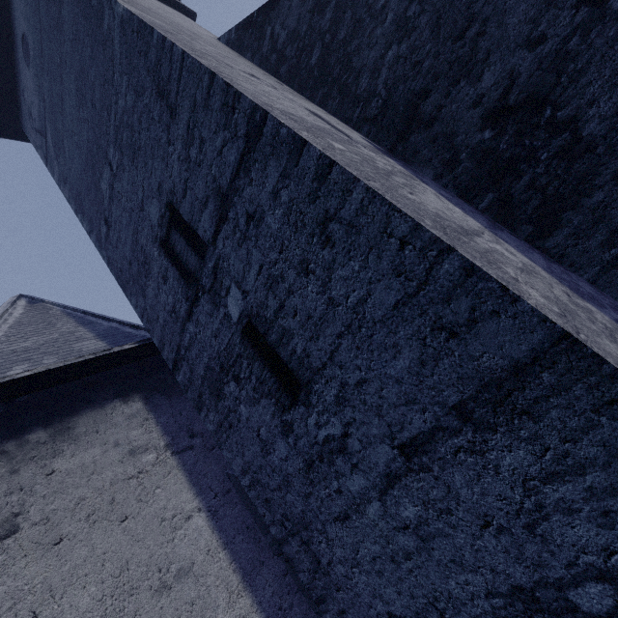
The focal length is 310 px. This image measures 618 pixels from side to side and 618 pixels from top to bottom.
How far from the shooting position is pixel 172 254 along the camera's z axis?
354 centimetres

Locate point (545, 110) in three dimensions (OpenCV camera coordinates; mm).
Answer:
(2346, -1972, 3070)

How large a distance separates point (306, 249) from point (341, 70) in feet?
12.0

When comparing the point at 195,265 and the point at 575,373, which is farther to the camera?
the point at 195,265

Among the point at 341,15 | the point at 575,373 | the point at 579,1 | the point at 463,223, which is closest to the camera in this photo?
the point at 575,373

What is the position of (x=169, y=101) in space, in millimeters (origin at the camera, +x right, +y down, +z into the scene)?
(-1353, -2008, 2996)

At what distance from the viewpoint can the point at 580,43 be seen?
9.26 ft

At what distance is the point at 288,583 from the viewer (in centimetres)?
373

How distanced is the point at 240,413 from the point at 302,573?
168 cm

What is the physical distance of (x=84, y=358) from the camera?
3.88m

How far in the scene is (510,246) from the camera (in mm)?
2553

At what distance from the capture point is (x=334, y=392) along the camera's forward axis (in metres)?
2.34

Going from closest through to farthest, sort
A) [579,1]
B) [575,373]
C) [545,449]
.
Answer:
[575,373] → [545,449] → [579,1]

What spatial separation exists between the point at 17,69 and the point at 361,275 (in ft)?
28.3

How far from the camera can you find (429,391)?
1.85m

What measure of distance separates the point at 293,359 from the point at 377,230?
1264mm

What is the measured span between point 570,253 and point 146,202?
4715 mm

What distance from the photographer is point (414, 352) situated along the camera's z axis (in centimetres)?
186

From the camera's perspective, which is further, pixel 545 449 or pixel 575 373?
pixel 545 449

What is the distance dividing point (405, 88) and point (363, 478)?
14.4 feet

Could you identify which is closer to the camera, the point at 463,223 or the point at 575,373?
the point at 575,373

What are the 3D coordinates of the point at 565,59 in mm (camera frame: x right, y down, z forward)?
(2411, -2348, 2906)

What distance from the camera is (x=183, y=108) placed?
9.41 feet
